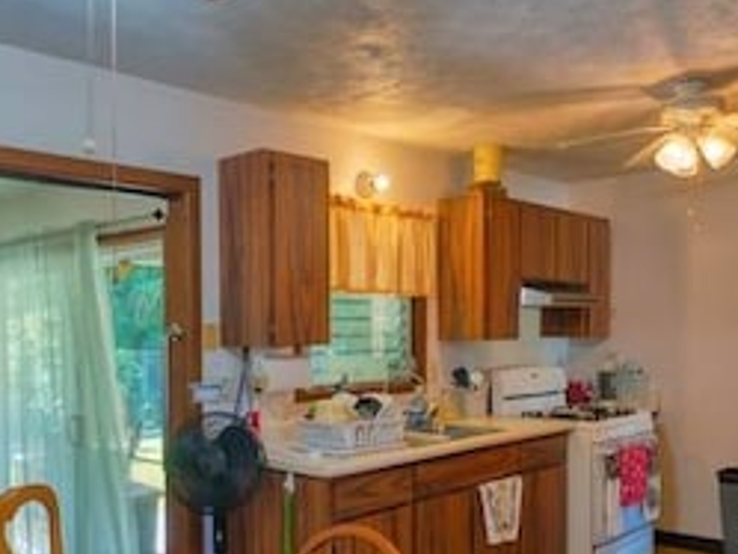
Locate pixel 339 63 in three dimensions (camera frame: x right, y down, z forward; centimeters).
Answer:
(-13, -79, 299)

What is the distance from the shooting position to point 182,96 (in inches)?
129

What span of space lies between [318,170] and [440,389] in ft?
5.33

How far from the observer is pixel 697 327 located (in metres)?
5.09

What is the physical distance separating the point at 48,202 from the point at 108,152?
165 centimetres

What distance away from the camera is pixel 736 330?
195 inches

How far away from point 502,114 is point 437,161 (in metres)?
0.81

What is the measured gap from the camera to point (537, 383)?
4.89 metres

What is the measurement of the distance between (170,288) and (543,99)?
1.81 meters

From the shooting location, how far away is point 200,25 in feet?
8.46

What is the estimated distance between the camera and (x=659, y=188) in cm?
529

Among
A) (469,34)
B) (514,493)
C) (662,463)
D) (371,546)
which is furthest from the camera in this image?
(662,463)

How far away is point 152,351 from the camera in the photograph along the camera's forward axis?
13.1 feet

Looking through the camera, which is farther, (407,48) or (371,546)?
(407,48)

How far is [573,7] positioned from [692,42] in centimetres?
59

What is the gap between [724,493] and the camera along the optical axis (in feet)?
15.2

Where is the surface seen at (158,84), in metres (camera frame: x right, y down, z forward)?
(-0.87, -0.77, 3.17)

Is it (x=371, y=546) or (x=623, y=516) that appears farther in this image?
(x=623, y=516)

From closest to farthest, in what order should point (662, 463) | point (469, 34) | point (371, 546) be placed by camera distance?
point (371, 546), point (469, 34), point (662, 463)

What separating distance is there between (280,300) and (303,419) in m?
0.62

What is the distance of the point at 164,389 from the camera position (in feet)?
10.7

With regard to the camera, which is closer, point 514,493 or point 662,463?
point 514,493

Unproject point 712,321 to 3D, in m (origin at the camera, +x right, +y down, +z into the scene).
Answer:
(2.11, 0.30, 5.04)
